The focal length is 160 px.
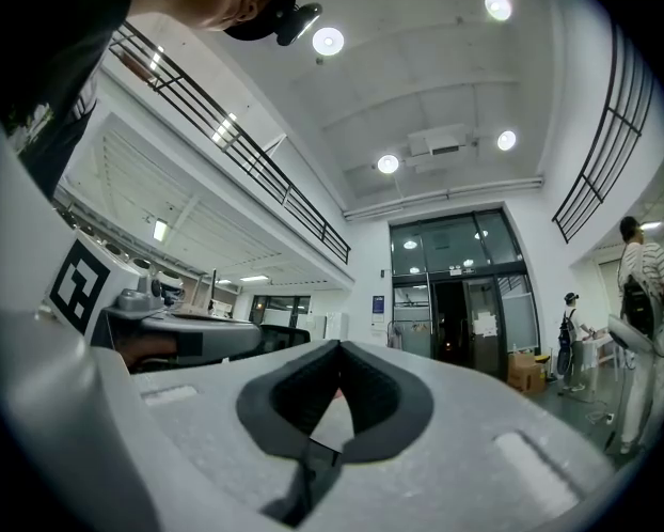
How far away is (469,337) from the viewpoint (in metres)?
2.96

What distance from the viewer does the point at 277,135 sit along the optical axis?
3.61 meters

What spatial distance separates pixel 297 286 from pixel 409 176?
214.73 inches

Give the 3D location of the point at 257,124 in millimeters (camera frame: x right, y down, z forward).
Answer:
(-2054, -3847, 3314)

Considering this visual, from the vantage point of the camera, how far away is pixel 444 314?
136.84 inches

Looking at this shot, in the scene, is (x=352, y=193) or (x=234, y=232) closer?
(x=234, y=232)

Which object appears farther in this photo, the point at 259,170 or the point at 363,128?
the point at 363,128

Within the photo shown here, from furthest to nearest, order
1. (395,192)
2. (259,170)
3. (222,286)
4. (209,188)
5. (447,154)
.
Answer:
(222,286) → (395,192) → (447,154) → (259,170) → (209,188)

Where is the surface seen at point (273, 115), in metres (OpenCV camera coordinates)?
(-1.425, -3.597, 2.899)

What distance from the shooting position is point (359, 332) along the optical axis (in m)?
4.00

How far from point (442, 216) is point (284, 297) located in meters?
6.36

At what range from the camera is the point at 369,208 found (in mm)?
4973

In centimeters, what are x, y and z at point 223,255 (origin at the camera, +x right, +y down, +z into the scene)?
(-303.4, -27.0, 404.2)

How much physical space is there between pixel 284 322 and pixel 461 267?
19.645 ft

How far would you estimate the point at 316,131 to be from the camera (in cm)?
382.7

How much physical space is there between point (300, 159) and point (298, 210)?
1.70 meters

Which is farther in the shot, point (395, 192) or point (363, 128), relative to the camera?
point (395, 192)

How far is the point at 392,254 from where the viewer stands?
4767mm

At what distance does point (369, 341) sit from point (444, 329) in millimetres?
1895

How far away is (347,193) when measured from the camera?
5.56 metres

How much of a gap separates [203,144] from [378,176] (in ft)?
16.62

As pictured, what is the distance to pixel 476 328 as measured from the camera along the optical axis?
115.58 inches

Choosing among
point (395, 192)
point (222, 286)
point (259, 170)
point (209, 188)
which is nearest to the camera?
point (209, 188)
